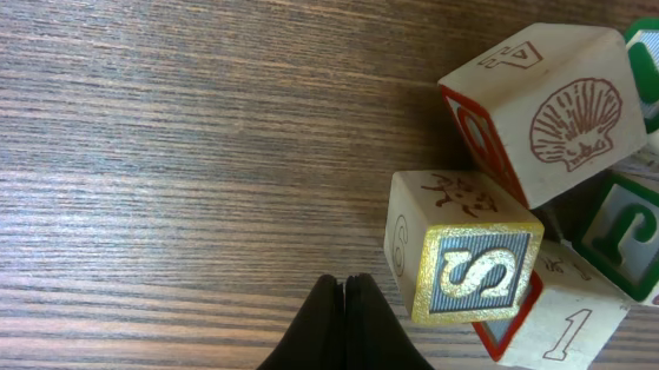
What's the minimum gripper opening that fits around the small wooden cube seen at 461,233?

0.042 meters.

Depth to the small wooden cube seen at 461,233, please.

0.087 meters.

